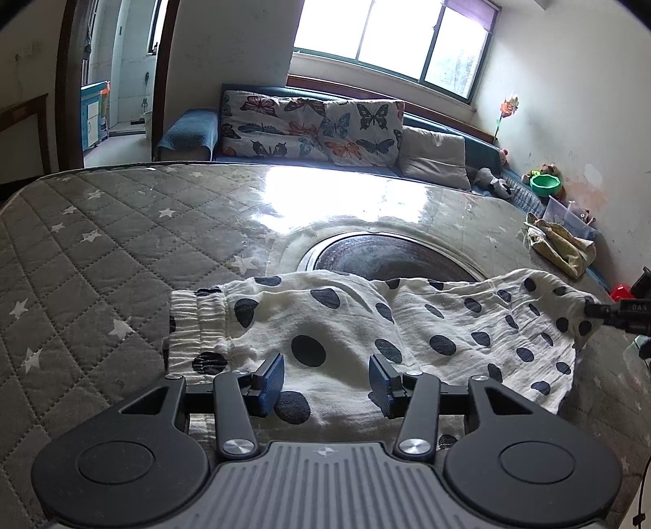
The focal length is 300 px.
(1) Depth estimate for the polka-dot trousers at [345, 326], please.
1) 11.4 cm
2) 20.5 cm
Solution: 2) 20.5 cm
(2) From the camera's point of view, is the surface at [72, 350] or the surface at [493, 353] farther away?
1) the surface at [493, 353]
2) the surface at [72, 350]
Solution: 1) the surface at [493, 353]
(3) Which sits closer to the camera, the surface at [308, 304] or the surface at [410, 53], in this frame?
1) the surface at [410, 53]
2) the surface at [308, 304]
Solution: 2) the surface at [308, 304]
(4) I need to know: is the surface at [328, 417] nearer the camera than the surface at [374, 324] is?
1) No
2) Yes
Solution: 2) Yes
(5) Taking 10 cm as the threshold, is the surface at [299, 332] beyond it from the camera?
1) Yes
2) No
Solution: 1) Yes
